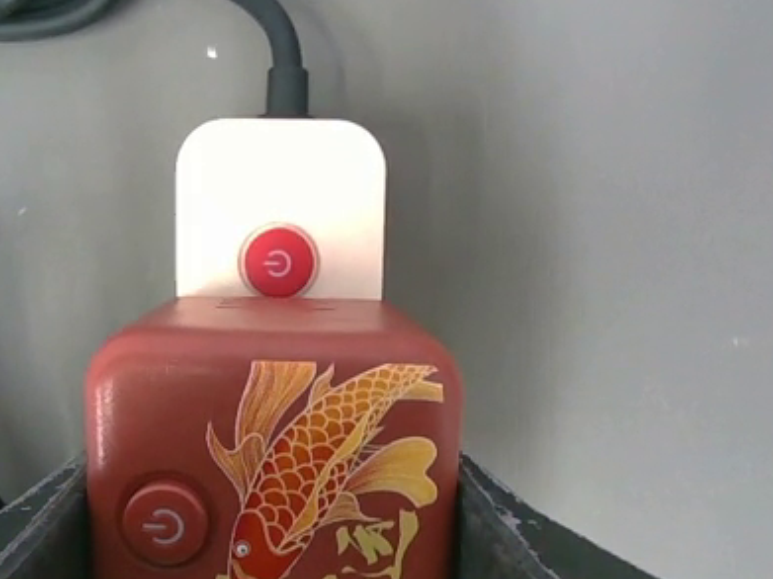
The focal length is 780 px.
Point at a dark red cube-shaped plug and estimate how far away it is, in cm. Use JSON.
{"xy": [271, 439], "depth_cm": 11.4}
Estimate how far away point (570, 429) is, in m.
0.19
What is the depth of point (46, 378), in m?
0.24
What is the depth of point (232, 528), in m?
0.12
